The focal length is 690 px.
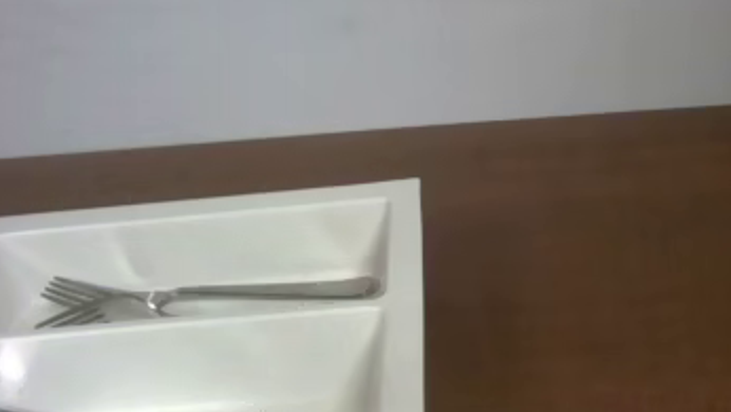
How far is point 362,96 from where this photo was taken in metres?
0.617

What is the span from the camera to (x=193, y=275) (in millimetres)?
439

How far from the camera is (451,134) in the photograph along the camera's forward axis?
60.3 cm

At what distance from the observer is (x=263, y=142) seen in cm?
63.4

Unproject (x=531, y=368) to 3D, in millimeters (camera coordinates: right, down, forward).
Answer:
(84, 83, 337)

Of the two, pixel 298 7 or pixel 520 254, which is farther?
pixel 298 7

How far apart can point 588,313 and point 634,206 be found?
12.6 cm

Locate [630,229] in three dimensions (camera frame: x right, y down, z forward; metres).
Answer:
(0.175, 0.015, 0.433)

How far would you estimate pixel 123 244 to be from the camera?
434 mm

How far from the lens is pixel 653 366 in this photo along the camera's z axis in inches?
12.78

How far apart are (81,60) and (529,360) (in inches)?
18.80

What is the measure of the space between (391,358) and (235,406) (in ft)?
0.346

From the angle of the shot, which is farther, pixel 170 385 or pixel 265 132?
pixel 265 132

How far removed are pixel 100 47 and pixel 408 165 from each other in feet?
0.932

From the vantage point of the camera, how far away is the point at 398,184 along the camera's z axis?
41.8 centimetres

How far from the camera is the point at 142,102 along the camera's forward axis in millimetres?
641

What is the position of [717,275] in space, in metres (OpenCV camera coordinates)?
(0.207, 0.041, 0.378)

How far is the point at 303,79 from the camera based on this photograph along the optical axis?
2.019ft

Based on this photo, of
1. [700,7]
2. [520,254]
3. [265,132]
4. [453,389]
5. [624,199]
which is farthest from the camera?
[265,132]

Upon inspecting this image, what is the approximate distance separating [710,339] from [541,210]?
161mm

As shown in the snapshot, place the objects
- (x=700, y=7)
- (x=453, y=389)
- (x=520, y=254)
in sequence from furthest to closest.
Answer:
(x=700, y=7) → (x=520, y=254) → (x=453, y=389)

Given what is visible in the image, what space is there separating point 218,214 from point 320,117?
231 mm
